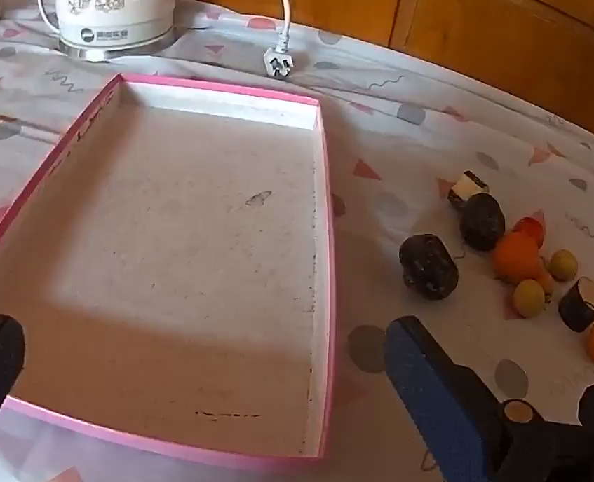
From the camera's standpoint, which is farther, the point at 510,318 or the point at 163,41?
the point at 163,41

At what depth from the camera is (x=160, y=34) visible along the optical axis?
1.477 feet

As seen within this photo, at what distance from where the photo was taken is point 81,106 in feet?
1.139

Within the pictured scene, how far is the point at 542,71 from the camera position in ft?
1.606

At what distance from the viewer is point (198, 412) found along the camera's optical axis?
18.9 centimetres

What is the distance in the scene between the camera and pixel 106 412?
176 millimetres

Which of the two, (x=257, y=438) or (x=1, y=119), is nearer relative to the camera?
(x=257, y=438)

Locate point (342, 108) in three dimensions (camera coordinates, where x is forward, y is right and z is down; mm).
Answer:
(405, 47, -127)

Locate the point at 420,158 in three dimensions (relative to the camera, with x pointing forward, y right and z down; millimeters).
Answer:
(393, 119, -74)

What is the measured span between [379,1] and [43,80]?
41.5 cm

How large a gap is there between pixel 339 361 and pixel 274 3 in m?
0.467

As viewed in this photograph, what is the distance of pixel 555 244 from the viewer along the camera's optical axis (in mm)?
355

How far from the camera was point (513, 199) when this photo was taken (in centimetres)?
38.4

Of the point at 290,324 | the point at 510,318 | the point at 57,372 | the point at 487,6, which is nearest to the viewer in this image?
the point at 57,372

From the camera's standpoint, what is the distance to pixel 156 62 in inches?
15.76

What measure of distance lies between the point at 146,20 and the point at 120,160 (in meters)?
0.224

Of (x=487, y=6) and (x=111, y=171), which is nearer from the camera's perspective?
(x=111, y=171)

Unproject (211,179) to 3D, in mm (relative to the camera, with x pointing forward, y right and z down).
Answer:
(304, -61, -44)

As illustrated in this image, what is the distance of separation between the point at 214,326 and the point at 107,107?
222 millimetres

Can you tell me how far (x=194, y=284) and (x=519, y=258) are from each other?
0.229 m

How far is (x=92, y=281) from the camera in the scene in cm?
22.2

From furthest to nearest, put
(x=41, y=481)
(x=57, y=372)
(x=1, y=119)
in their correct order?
(x=1, y=119) → (x=57, y=372) → (x=41, y=481)

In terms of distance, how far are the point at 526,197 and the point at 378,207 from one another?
0.183 metres
